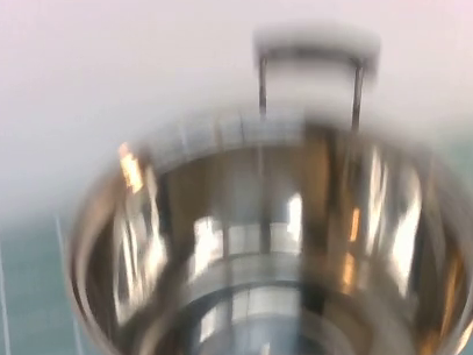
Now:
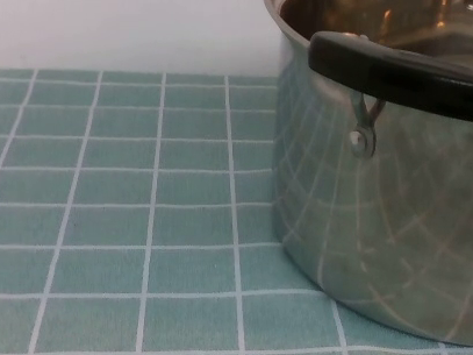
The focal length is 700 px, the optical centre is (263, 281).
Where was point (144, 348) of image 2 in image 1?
out of view
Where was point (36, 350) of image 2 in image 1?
out of view
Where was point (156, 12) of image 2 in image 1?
out of view
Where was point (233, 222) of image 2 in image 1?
out of view
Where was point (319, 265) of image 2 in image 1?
out of view
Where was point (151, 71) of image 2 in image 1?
out of view
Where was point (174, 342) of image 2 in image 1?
out of view
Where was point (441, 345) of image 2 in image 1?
out of view
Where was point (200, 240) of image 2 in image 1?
out of view
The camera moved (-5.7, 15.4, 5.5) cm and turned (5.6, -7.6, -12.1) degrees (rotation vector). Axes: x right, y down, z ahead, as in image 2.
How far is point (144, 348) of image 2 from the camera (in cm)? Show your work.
Match in image 1: out of view, so can't triangulate
Depth by eye ≈ 33.3 cm
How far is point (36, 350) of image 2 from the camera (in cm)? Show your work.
Match in image 1: out of view, so can't triangulate
Depth by eye ≈ 32.8 cm
